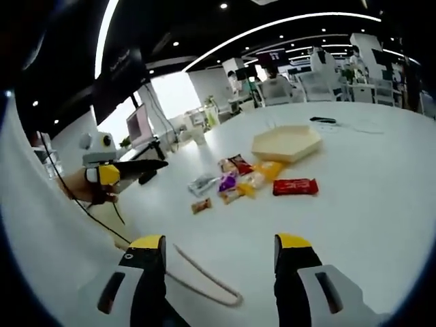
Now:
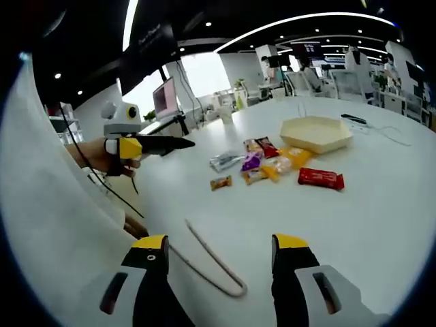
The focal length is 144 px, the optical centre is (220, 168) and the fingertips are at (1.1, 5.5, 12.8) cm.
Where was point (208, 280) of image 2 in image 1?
[202, 293]
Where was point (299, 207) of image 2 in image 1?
[277, 217]
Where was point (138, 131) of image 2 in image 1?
[114, 158]
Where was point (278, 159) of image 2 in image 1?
[252, 175]
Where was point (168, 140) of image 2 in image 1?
[143, 163]
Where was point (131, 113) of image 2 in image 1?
[106, 141]
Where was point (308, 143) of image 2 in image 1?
[279, 155]
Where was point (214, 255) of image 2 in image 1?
[206, 272]
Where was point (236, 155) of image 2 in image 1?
[212, 177]
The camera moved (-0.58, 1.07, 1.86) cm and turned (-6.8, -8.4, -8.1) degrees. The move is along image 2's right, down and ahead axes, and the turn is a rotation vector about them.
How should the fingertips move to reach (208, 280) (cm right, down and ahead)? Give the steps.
Same point in image 1: (202, 293)
Lens distortion: too large to triangulate
Estimated depth ~ 13.3 cm
Right of the camera ~ -1.4 cm
Down from the camera ~ 13.2 cm
From the fingertips = (right, down, depth) - fingertips = (-1.4, 13.2, 13.3) - (1.1, 5.5, 12.8) = (-2.5, 7.7, 0.5) cm
Would closing now pinch that exact spot? no
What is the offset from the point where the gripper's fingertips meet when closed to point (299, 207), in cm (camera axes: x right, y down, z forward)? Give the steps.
Same point in image 1: (277, 217)
Lens distortion: too large to triangulate
Estimated depth ~ 18.2 cm
Right of the camera ~ 11.4 cm
Down from the camera ~ 5.6 cm
From the fingertips = (right, down, depth) - fingertips = (11.4, 5.6, 18.2) - (1.1, 5.5, 12.8) = (10.3, 0.1, 5.4) cm
Would closing now pinch that exact spot? no
